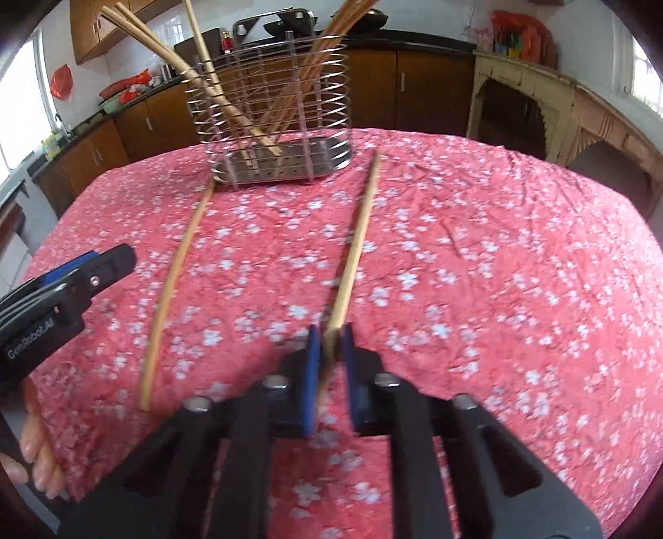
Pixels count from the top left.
How far apart are the spot at pixel x=456, y=142 and the spot at pixel x=301, y=276 in real space, point to point? In centimetres, please. Return JSON.
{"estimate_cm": 28.3}
Find the difference in distance from the camera, the spot at pixel x=383, y=91 versus the spot at pixel x=231, y=412. In centimetres, please. Return JSON.
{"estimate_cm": 94.4}
For this image, determine the depth of the spot at pixel x=389, y=56. In centimetres, please. Return JSON.
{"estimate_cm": 85.8}
which is nearer, the spot at pixel x=456, y=142 or the spot at pixel x=409, y=96
Return JSON.
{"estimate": "spot at pixel x=456, y=142"}
Find the distance between the spot at pixel x=417, y=103 and the camera. In centimetres, please. Return JSON.
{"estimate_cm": 103.9}
